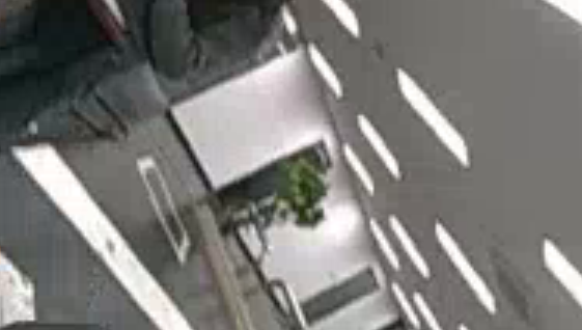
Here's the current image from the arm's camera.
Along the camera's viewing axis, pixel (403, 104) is 652.9 centimetres out.
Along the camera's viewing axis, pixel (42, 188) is 383.4 centimetres out.
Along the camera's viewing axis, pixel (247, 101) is 1022.0 centimetres out.
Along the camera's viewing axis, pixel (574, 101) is 342.7 centimetres out.
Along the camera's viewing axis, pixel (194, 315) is 638.5 centimetres out.
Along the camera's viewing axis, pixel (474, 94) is 478.4 centimetres out.
